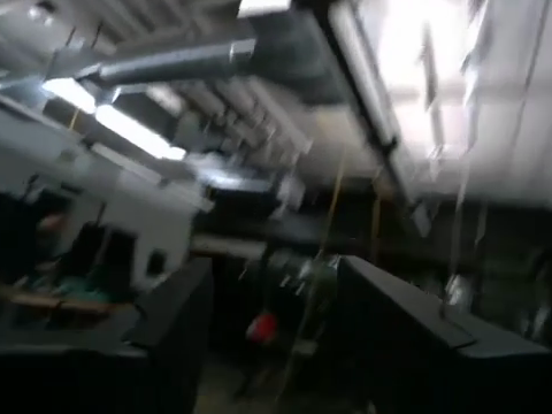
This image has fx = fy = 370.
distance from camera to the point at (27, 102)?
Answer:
About 4.14 metres.
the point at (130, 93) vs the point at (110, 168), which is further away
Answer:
The point at (110, 168).
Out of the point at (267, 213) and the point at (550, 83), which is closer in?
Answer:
The point at (550, 83).
